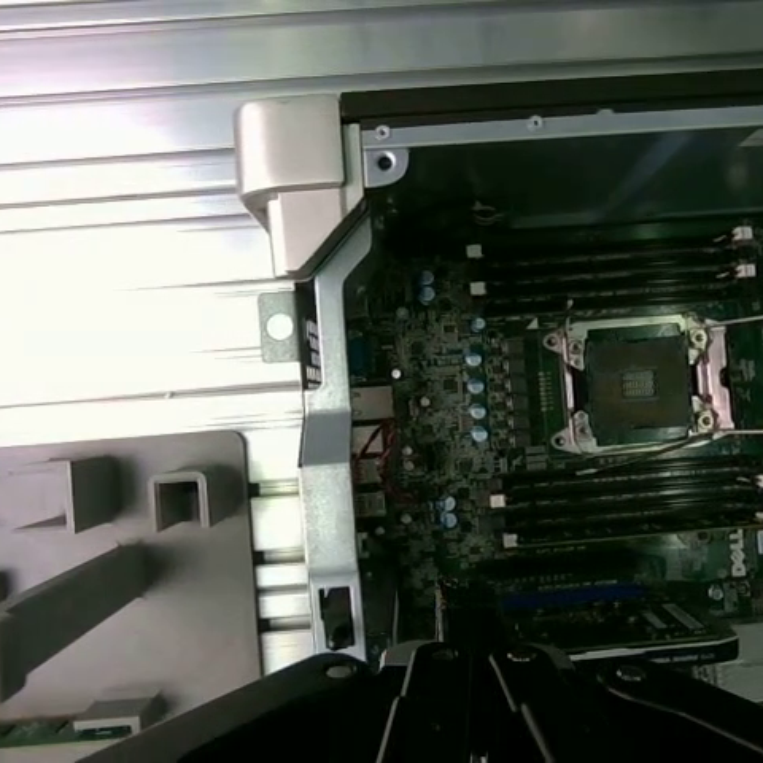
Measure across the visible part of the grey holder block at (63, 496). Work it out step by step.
Physical size ≈ 3.5 cm
Opposite edges: (61, 460), (65, 528)
Size in pixels = √((65 − 61)² + (528 − 460)²) = 68 px
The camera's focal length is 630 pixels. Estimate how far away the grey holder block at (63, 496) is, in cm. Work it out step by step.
Depth = focal length × physical size / size in pixels = 630 × 3.5 / 68 = 32.4 cm
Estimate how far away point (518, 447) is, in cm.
35.2
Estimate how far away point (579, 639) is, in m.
0.292
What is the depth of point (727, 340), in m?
0.349
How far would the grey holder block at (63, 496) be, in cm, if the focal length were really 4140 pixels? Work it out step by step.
Depth = focal length × physical size / size in pixels = 4140 × 3.5 / 68 = 213.1 cm
